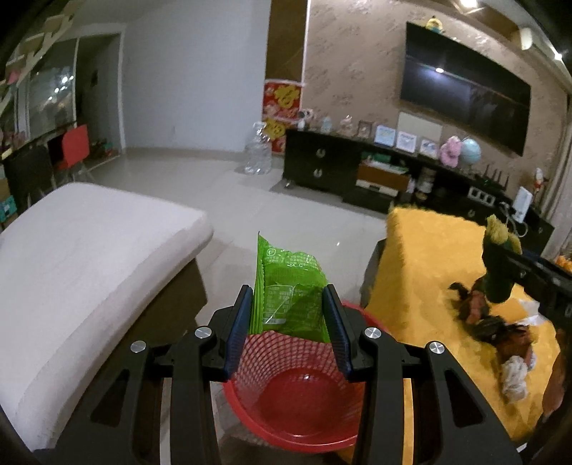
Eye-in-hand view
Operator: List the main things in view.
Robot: Green wrapper, red basket, table, TV, cabinet, water bottle
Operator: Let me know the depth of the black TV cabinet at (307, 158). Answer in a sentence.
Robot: That's 1.37 m.
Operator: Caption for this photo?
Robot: Gripper holding a green wrapper over a red basket
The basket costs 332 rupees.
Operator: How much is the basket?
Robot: 332 rupees
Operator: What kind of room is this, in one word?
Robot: Living room
